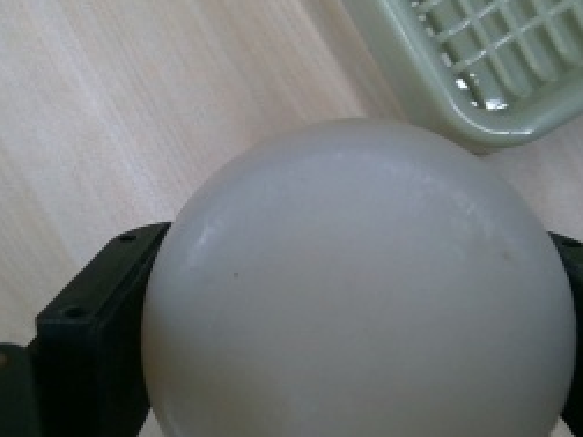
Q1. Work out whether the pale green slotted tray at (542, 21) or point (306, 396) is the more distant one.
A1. pale green slotted tray at (542, 21)

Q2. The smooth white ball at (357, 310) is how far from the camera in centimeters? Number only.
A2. 7.0

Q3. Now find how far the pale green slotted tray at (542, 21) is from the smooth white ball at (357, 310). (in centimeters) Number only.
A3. 11.7

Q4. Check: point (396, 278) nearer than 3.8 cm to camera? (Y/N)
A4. N

